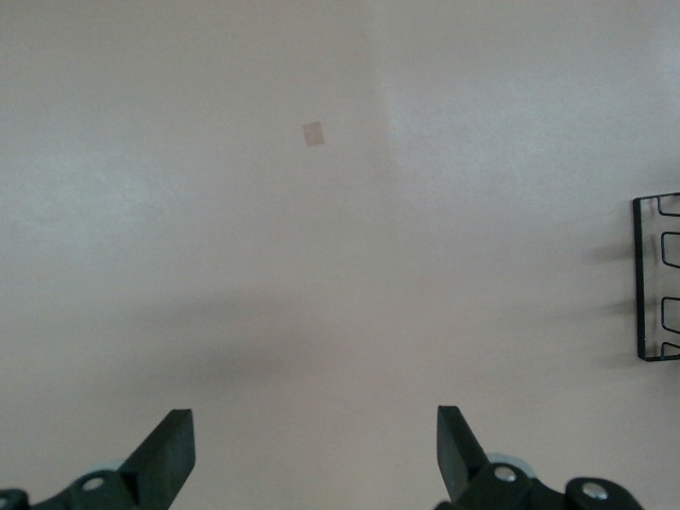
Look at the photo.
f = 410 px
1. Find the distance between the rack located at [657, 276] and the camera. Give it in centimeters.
Around 56 centimeters.
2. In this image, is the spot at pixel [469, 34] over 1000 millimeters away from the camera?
Nope.
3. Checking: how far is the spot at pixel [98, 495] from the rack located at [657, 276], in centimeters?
Around 67 centimeters.
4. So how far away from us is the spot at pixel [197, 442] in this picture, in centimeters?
Around 60 centimeters.
